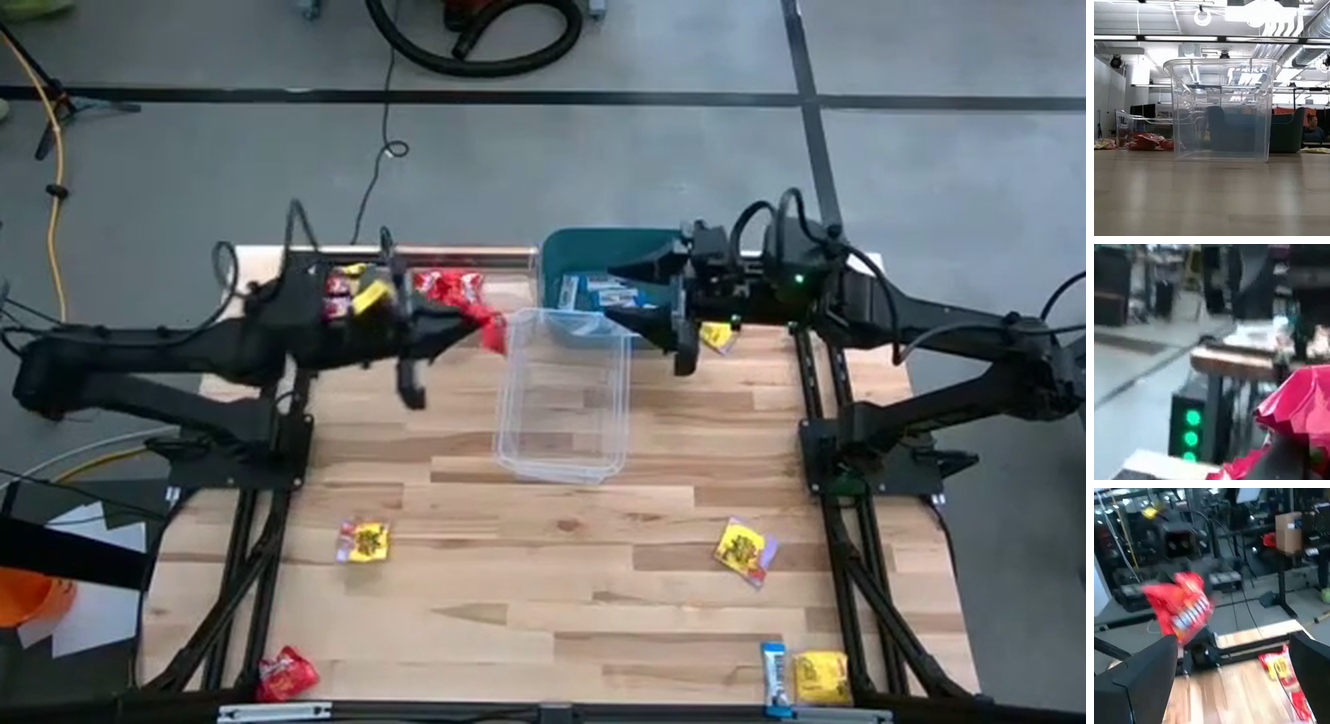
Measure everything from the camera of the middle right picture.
### Depth reading at the point at (x=1245, y=298)? In m, please.
Roughly 0.26 m

### Camera-to-point at (x=1105, y=437) range? In m, please.
Roughly 2.94 m

### distance camera the point at (x=1254, y=250)
In m, please.
Roughly 0.30 m

### how much further back is the point at (x=1184, y=448) compared to the point at (x=1322, y=415)
In m, please.
Roughly 2.19 m

### Checking: how far is the point at (x=1225, y=429) from my camera right now? In m, please.
Roughly 2.25 m

### Estimate the distance from the camera to the point at (x=1175, y=448). In m, please.
Roughly 2.32 m

